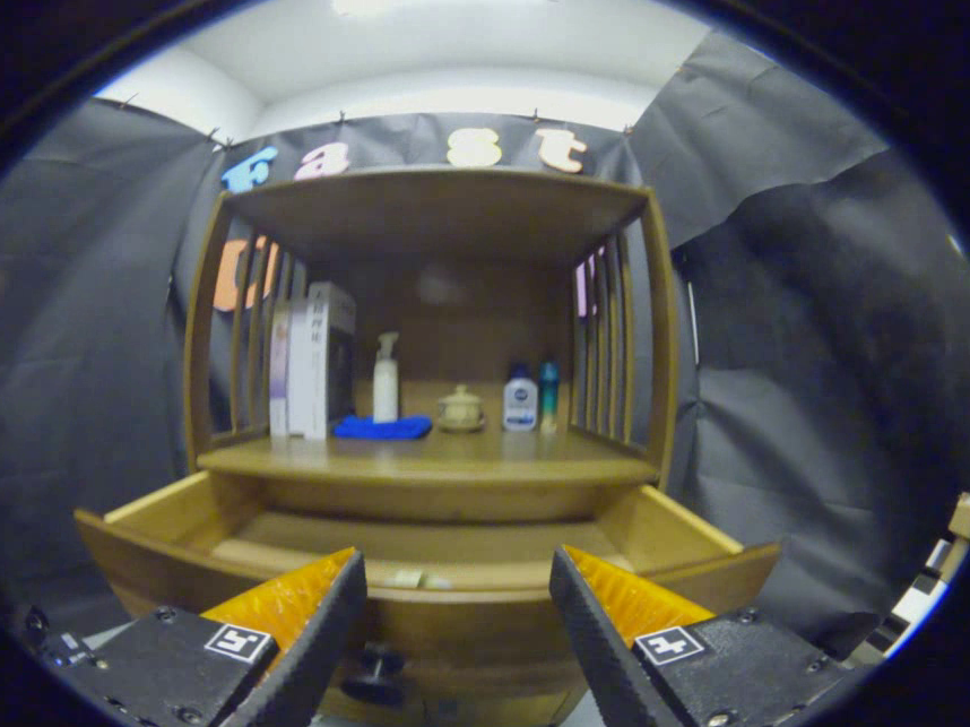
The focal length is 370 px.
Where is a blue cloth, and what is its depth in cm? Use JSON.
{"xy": [382, 427], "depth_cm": 55.5}
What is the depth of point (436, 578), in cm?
34.2
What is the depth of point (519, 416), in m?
0.663
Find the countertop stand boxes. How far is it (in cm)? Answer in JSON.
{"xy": [313, 358], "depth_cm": 51.7}
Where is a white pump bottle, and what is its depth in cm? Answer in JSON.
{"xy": [386, 381], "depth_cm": 64.5}
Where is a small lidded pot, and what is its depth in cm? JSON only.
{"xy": [460, 408], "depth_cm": 62.0}
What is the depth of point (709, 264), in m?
0.807
